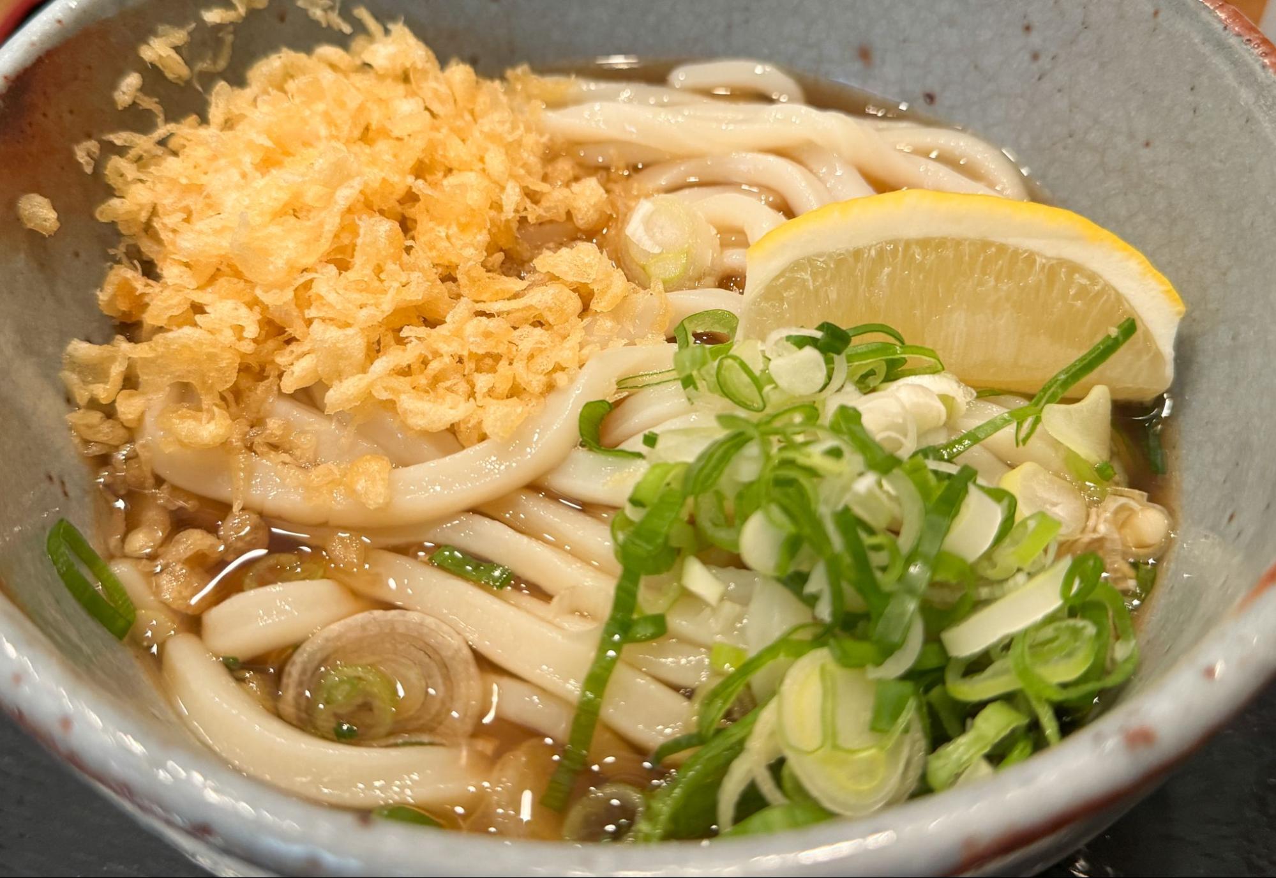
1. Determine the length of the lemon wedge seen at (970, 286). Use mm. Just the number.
62
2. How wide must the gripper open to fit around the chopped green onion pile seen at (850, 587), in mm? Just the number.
62
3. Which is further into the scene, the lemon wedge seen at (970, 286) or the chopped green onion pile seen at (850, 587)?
lemon wedge
